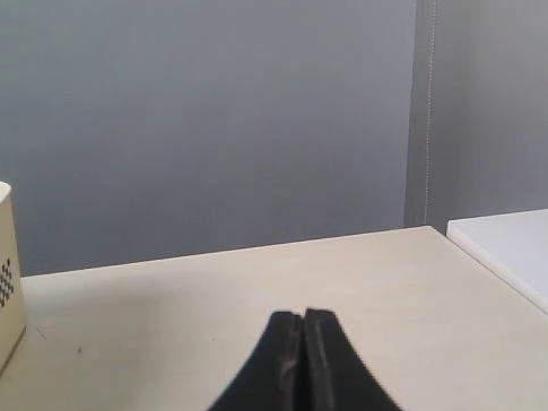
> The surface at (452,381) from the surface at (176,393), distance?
Approximately 22.7 centimetres
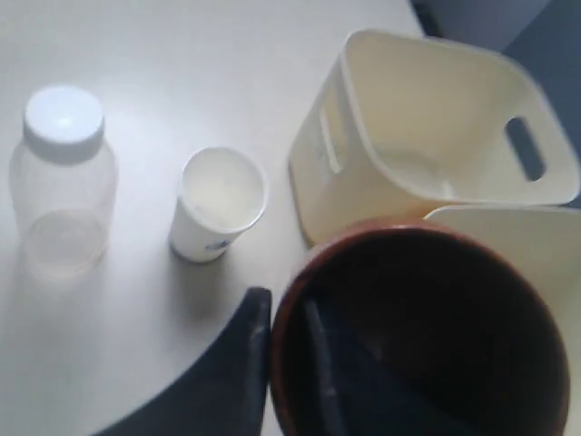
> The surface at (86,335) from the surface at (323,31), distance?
Approximately 49.3 centimetres
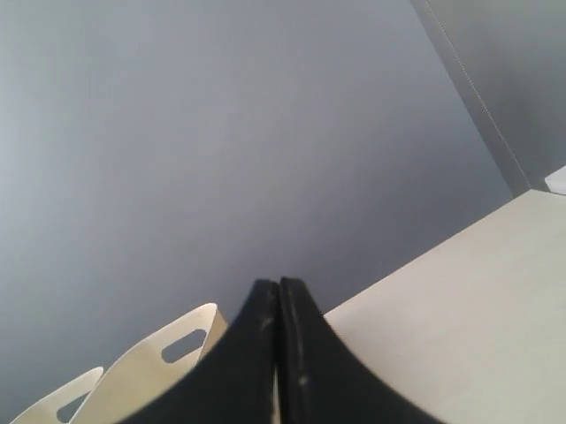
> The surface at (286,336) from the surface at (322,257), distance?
Approximately 92.4 centimetres
